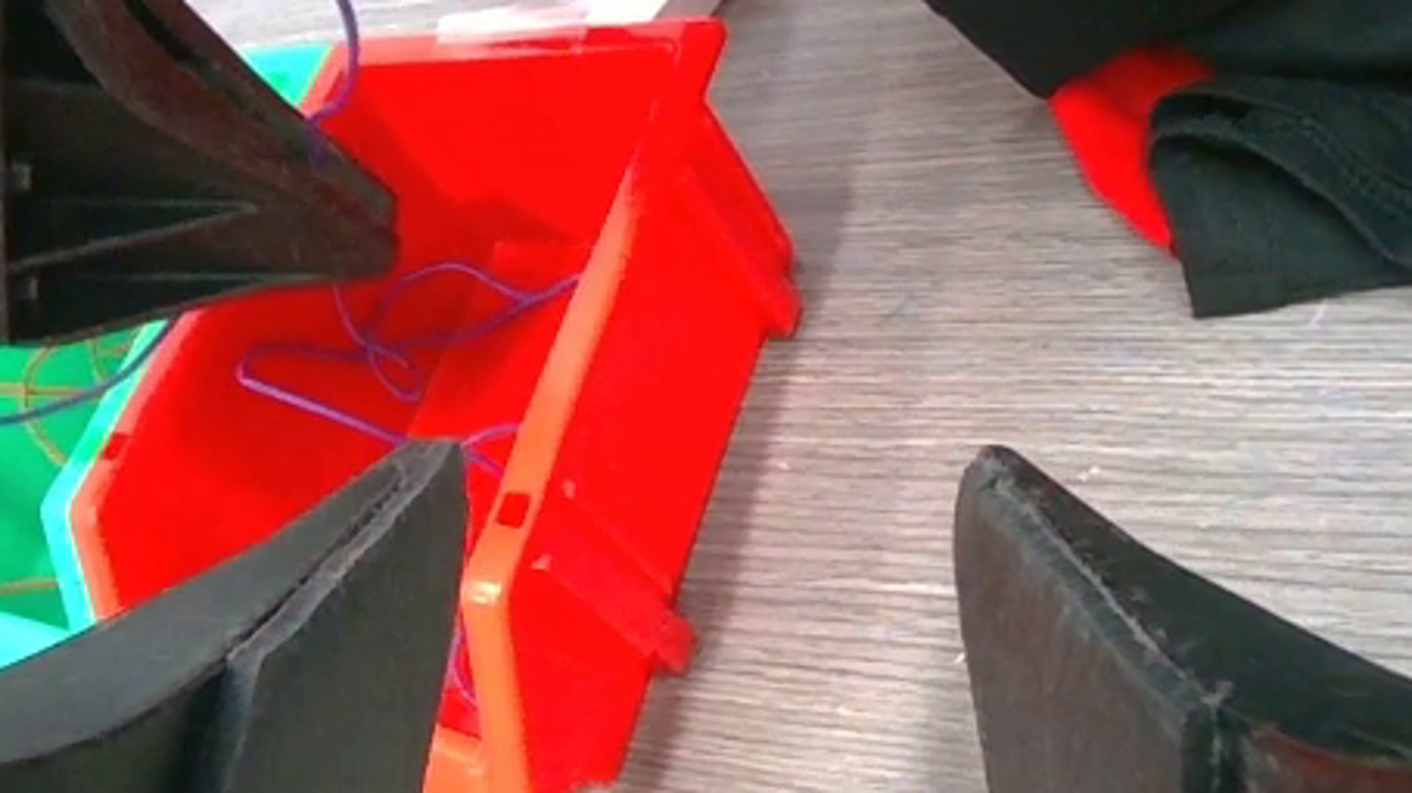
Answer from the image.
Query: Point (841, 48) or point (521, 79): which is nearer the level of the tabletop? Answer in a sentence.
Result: Point (841, 48) is lower.
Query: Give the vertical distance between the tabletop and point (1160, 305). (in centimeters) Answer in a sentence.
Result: Its height is 0.0 cm.
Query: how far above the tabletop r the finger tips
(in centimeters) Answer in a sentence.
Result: The tips are 14.6 cm up.
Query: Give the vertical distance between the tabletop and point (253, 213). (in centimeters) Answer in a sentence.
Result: Its height is 12.0 cm.
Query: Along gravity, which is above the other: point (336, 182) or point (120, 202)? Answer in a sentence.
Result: Point (120, 202) is higher.
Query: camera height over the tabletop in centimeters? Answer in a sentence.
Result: It's 26.5 cm up.
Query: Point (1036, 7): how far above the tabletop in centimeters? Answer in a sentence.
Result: It's 6.2 cm up.
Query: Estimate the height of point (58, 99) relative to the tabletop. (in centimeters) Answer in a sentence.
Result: Its height is 16.4 cm.
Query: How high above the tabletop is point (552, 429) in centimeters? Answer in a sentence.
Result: It's 7.8 cm up.
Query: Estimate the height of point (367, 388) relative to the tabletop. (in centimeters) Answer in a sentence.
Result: Its height is 2.3 cm.
